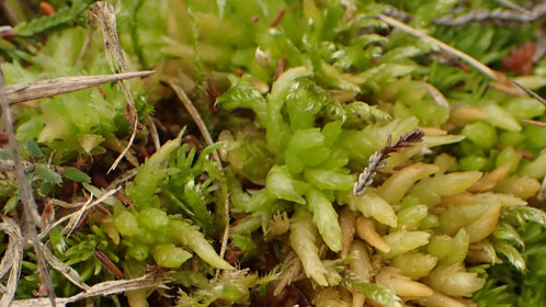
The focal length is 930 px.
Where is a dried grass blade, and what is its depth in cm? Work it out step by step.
Location: (115, 61)
Opposite edges: (102, 0), (124, 156)
Apparent size = sqrt((124 - 102)^2 + (156 - 0)^2) = 158 px
Actual size: about 2.0 cm
Distance = focal length * actual size / apparent size = 930 * 2.0 / 158 = 11.8 cm
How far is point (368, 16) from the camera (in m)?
0.13
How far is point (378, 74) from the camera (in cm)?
13.0
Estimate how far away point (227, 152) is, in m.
0.12
